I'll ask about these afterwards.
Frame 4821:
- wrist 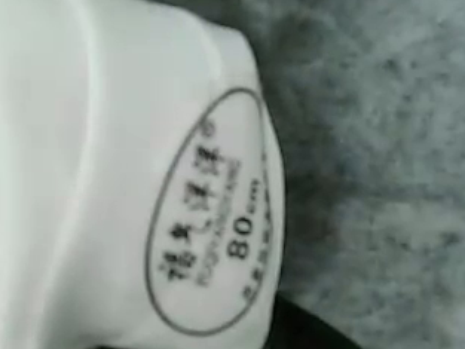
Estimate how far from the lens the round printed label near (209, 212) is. 9.5 cm
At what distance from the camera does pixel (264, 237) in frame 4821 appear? 9.8 cm
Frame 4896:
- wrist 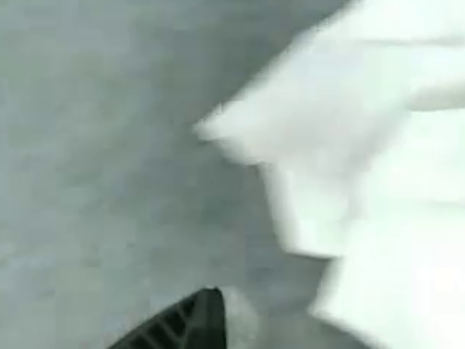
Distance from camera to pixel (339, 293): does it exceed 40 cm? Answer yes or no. no
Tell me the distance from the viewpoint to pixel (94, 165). 30.0 cm
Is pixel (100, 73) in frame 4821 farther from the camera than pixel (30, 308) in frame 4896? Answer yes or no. no
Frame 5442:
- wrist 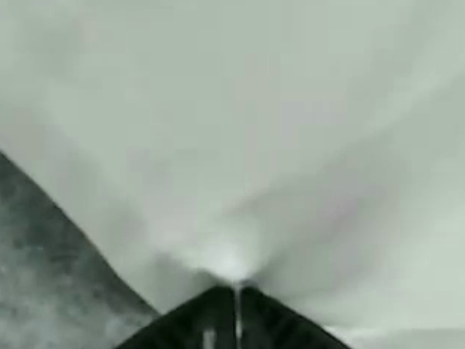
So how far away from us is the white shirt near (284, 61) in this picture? 10.0 cm
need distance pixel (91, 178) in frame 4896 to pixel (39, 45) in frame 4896 6.9 cm
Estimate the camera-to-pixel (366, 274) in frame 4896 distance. 25.5 cm
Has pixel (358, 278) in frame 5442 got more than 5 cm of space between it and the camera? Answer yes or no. yes
